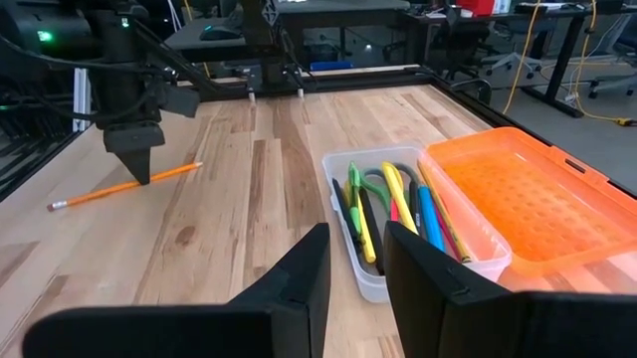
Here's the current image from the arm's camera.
Distance from camera to the point at (191, 94) minus distance to the point at (527, 194): what is it? Report lengths in cm. Leave out the unit. 6.1
Distance from camera to the point at (596, 85) minus distance to the point at (260, 59): what is it? Report lengths in cm. Leave out the unit. 248.2
Is the point at (216, 241) nearer than 10 cm to the camera or not? Answer yes or no. no
Tell me the distance between the camera and the point at (309, 197). Report lengths in cm. Leave out the unit. 39.7
